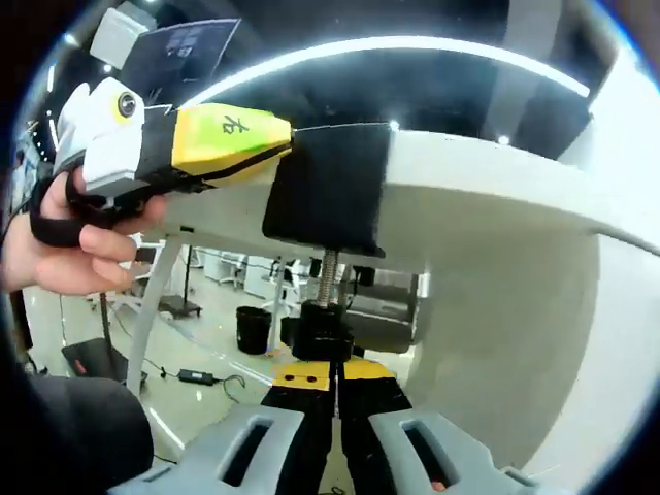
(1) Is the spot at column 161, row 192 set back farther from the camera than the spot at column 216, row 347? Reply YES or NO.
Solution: NO
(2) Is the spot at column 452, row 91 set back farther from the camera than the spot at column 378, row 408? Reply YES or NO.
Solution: YES
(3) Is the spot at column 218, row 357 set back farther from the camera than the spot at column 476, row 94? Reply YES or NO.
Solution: NO
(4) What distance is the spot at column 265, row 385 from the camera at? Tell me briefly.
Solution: Around 92 centimetres.
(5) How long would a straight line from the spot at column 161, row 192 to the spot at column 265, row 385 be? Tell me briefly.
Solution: My estimate is 115 centimetres.
